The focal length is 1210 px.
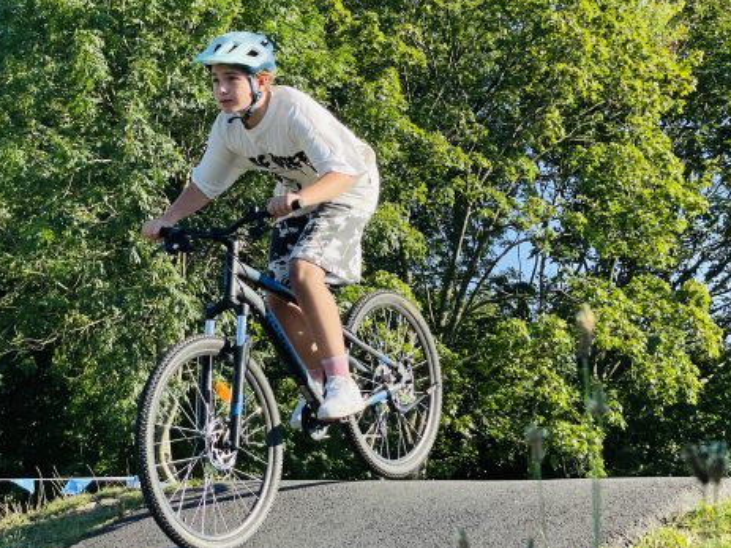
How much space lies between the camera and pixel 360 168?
6.19 meters

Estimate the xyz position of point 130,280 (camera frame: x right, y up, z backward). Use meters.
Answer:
(-3.62, -0.10, -18.64)

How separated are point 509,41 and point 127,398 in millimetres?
9408

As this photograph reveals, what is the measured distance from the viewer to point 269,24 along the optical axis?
1982 cm

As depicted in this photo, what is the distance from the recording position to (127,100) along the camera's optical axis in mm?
18355

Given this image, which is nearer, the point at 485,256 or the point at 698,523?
the point at 698,523

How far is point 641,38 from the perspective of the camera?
2222cm

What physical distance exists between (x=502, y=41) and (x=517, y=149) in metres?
1.97

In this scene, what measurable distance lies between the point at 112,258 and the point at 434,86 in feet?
23.5

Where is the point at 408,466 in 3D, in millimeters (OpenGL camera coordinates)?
(265, -1197, -7509)

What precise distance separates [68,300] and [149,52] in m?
4.09

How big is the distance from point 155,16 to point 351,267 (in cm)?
1358

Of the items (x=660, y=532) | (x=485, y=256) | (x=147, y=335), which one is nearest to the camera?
(x=660, y=532)

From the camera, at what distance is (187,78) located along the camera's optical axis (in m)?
19.1

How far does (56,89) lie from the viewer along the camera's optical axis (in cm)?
1853

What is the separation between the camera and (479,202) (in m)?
21.9

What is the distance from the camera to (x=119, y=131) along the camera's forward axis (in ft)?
59.3

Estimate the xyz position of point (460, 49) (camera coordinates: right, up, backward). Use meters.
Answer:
(1.74, 4.11, -22.31)

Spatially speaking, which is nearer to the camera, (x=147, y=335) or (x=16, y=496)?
(x=147, y=335)

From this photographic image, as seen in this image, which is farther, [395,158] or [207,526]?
[395,158]

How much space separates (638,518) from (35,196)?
14444mm

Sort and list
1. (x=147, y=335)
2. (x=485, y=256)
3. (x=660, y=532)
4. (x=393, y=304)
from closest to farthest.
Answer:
(x=660, y=532)
(x=393, y=304)
(x=147, y=335)
(x=485, y=256)

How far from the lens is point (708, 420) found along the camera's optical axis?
22977 millimetres
